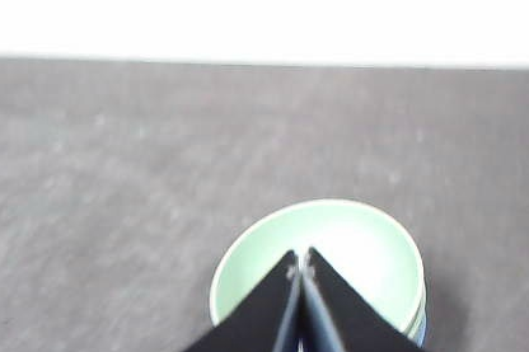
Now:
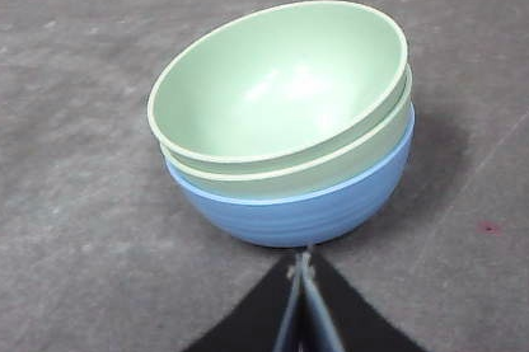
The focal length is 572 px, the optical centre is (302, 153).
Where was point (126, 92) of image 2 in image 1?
[173, 216]
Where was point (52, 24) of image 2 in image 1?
[102, 121]
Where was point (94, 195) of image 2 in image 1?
[148, 333]
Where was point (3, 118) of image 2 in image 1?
[63, 232]
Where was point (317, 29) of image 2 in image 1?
[348, 222]
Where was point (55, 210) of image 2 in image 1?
[115, 347]
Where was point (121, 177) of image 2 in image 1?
[170, 316]
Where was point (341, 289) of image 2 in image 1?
on the gripper
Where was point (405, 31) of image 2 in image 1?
[419, 177]
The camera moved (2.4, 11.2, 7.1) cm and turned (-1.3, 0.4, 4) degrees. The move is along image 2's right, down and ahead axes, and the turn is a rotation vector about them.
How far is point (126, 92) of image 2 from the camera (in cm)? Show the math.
In image 1: (173, 216)
Lens distortion: small
Without the rotation = (173, 216) rotated by (1.3, -0.4, -4) degrees = (173, 212)
Parallax in y = 212 − 92 = 120 px
Pixels from centre = 212 − 153 = 59 px
Depth = (focal length × move down − pixels from centre × move ahead) / parallax = (572 × 11.2 − 59 × 7.1) / 120 = (6406.4 − 418.9) / 120 = 5987.5 / 120 = 49.9 cm
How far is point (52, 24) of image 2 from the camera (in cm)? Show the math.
In image 1: (102, 121)
Lens distortion: small
Without the rotation = (102, 121) rotated by (1.3, -0.4, -4) degrees = (95, 122)
Parallax in y = 122 − 24 = 98 px
Pixels from centre = 122 − 153 = -31 px
Depth = (focal length × move down − pixels from centre × move ahead) / parallax = (572 × 11.2 − (-31) × 7.1) / 98 = (6406.4 − (-220.1)) / 98 = 6626.5 / 98 = 67.6 cm
